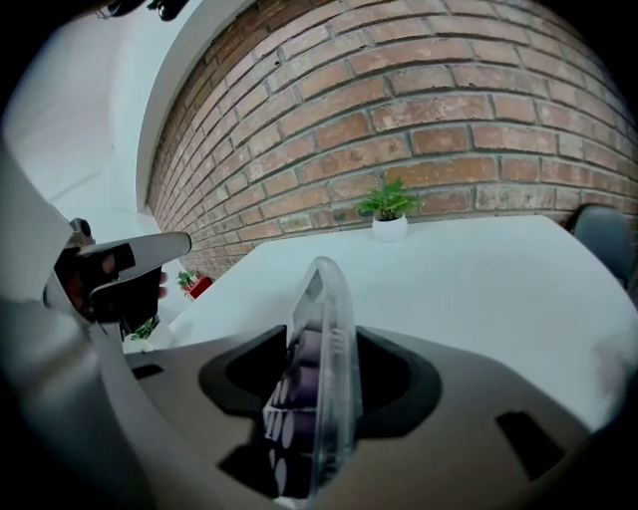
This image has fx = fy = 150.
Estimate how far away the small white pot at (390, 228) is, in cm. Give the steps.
Physical size: about 5.9 cm
Edge pixels: (372, 231), (407, 227)
Apparent size = sqrt((407 - 372)^2 + (231 - 227)^2) = 35 px
Distance = focal length * physical size / apparent size = 150 * 5.9 / 35 = 25.3 cm
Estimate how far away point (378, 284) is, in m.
0.183
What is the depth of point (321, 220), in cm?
37.3
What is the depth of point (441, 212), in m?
0.246
